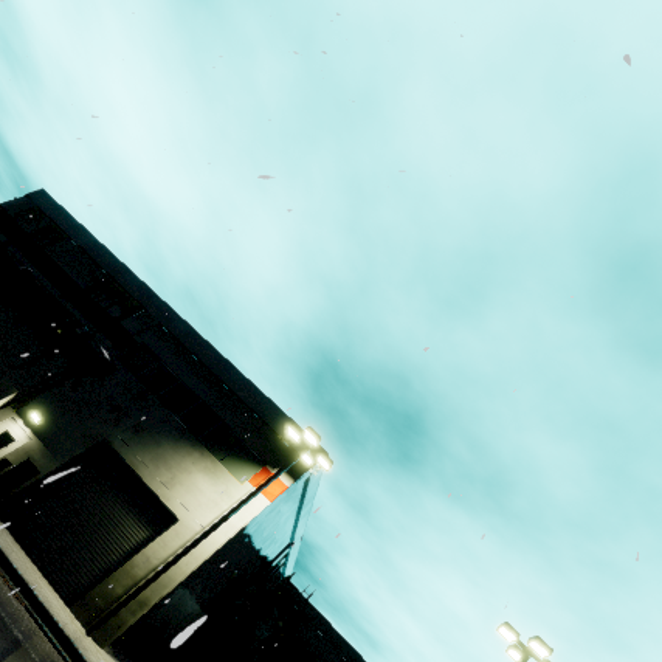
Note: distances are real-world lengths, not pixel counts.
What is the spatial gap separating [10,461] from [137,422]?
478cm

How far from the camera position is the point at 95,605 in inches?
680

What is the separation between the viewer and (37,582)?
14.3m

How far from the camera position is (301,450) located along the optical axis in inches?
831

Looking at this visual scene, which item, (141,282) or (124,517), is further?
(141,282)

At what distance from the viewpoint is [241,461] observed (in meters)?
21.8

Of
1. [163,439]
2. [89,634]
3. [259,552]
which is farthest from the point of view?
[259,552]

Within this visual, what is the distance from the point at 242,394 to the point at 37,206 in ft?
55.6

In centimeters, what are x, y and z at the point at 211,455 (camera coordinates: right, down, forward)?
(-522, 558, 2171)

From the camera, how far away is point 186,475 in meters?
20.9

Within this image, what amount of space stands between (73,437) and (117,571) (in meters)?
6.13

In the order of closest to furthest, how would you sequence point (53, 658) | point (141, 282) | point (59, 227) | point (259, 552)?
point (53, 658)
point (259, 552)
point (141, 282)
point (59, 227)

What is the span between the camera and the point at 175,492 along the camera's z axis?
20.4 meters

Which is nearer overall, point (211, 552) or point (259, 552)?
point (211, 552)

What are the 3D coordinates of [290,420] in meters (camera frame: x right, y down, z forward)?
(-1.89, 4.37, 23.13)

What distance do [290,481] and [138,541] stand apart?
627 centimetres

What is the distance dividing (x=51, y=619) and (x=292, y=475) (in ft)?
35.9

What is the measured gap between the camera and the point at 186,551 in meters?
17.1

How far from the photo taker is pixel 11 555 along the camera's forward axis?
13472 millimetres

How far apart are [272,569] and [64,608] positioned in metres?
17.8

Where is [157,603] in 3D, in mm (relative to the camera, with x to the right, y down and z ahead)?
(-6302, 9980, 17530)

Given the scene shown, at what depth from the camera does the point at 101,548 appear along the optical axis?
61.9 feet

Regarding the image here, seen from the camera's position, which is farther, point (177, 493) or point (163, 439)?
point (163, 439)
